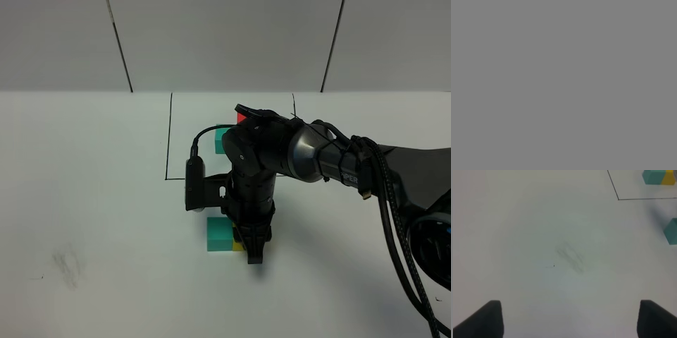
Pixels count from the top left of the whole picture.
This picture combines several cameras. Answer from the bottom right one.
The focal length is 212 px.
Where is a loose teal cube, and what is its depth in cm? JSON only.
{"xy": [671, 231], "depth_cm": 43.6}
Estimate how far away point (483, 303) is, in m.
0.356
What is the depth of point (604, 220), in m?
0.480
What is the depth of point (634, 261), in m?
0.419
